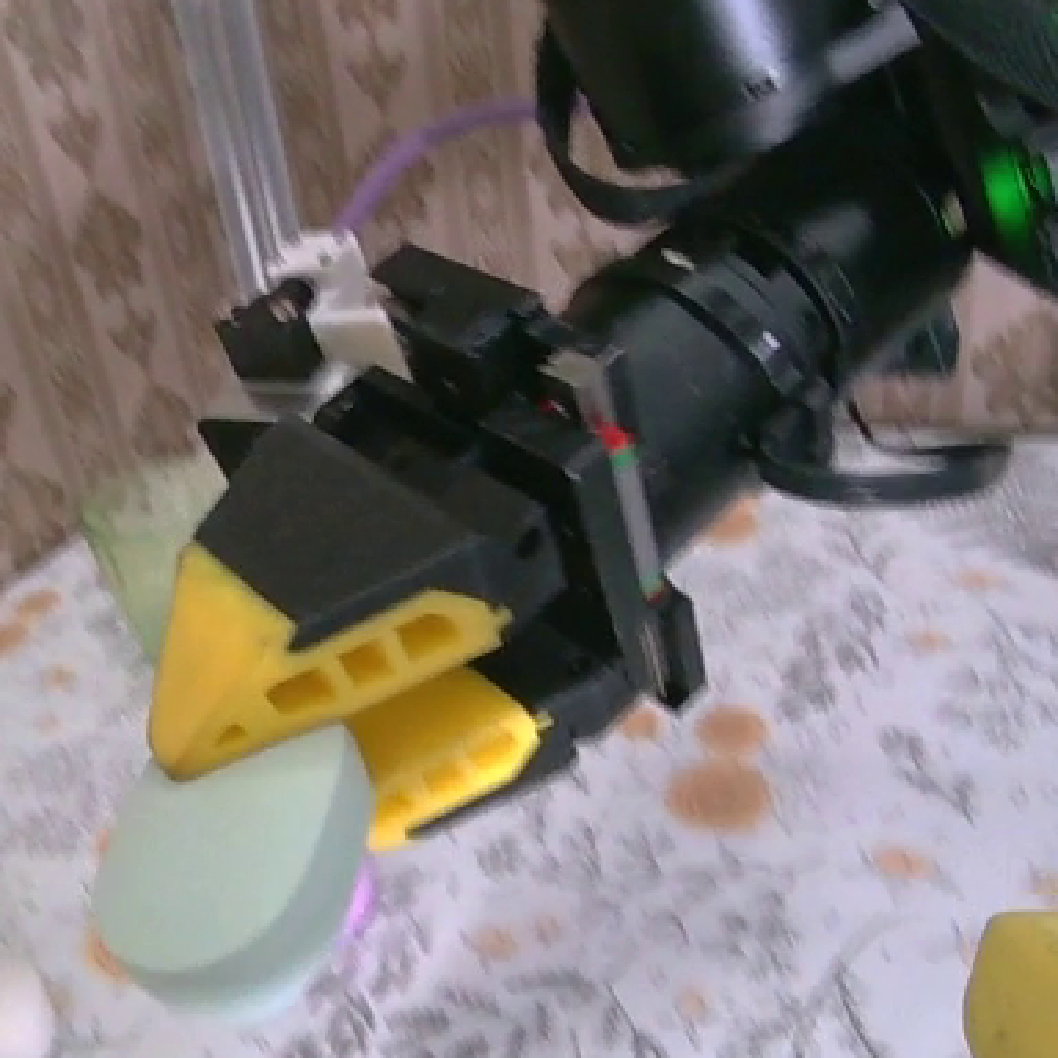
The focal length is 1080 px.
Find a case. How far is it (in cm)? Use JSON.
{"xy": [232, 863], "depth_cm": 17.3}
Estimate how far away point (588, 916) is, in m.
0.37
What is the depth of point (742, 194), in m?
0.23
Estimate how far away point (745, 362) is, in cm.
21.0
